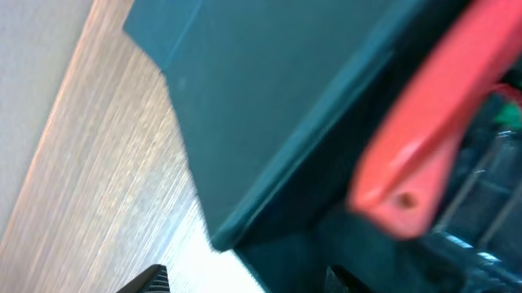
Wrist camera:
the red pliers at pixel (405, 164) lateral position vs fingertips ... 39 millimetres to the right
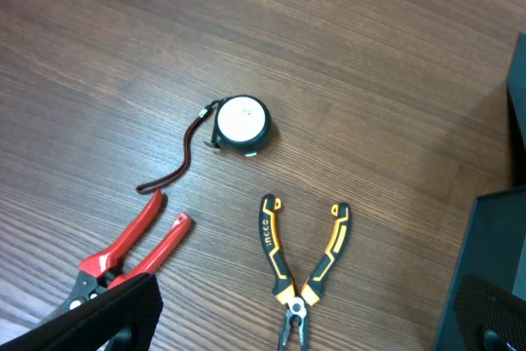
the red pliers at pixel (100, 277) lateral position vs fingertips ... 185 millimetres to the left
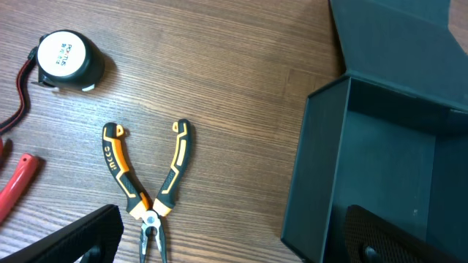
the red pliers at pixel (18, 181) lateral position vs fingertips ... 206 millimetres to the left
